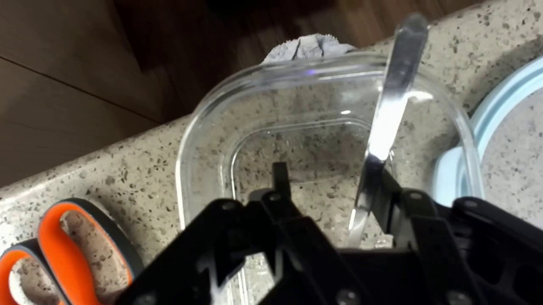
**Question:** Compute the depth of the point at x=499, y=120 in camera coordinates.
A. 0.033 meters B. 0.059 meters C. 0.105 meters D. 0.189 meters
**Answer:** D.

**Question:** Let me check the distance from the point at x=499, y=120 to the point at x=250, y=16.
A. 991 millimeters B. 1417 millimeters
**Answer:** A.

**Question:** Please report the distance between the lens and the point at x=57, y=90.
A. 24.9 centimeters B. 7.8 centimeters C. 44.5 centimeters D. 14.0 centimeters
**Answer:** C.

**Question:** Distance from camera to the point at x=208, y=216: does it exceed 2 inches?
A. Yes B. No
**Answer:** A.

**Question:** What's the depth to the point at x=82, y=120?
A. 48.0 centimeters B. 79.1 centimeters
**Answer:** A.

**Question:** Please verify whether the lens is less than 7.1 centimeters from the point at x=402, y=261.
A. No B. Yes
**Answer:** A.

